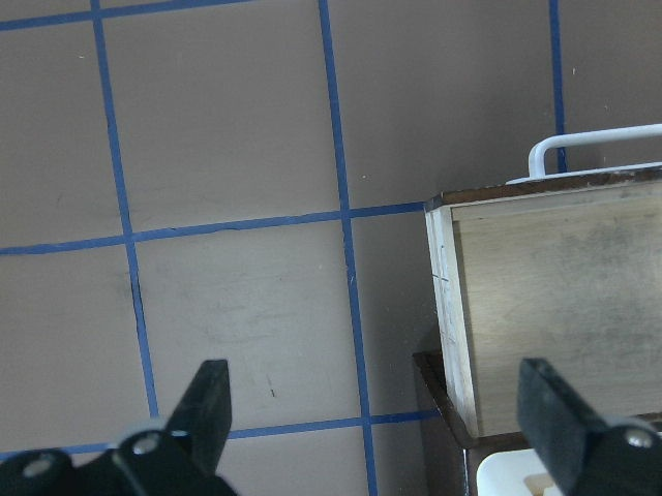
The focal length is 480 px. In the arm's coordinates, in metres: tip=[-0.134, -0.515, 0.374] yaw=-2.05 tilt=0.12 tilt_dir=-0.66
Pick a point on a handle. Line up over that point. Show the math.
Handle: at (573, 138)
Going straight down, the gripper lands at: (350, 253)
Offset right in the image ≈ 0.171 m
Offset up in the image ≈ 0.101 m
Image right, in the arm's axes = (cos(yaw), sin(yaw)) = (cos(-2.05), sin(-2.05)) = (-0.461, -0.887)
Image up, in the arm's axes = (-sin(yaw), cos(yaw)) = (0.887, -0.461)
Move = offset right * image right + offset up * image up = 0.171 * (-0.461, -0.887) + 0.101 * (0.887, -0.461) = (0.011, -0.198) m
Target = tip + move = (-0.134, -0.515) + (0.011, -0.198) = (-0.123, -0.713) m
Length of the move = sqrt(0.011^2 + (-0.198)^2) = 0.198 m
Lined up before moving (within 0.02 m)? 0.198 >= 0.02, so no
